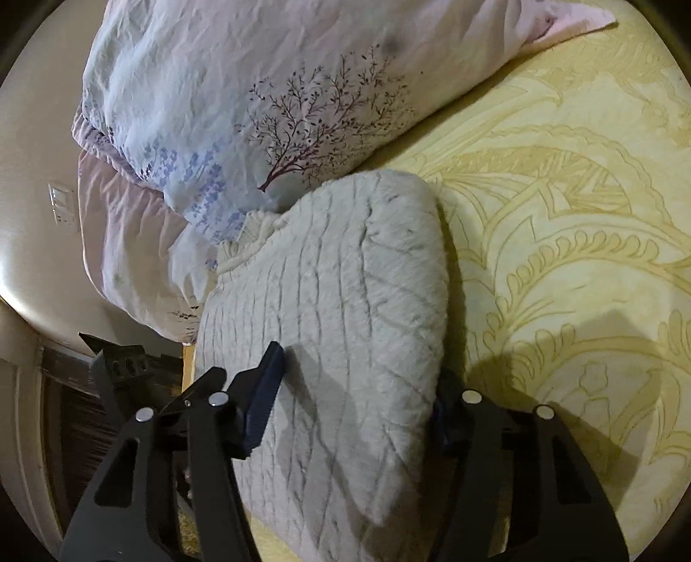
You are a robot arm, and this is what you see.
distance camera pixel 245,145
~16.4 cm

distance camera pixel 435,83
~12.1 cm

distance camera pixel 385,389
~8.2 cm

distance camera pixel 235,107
~13.6 cm

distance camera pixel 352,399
~8.9 cm

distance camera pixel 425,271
~9.4 cm

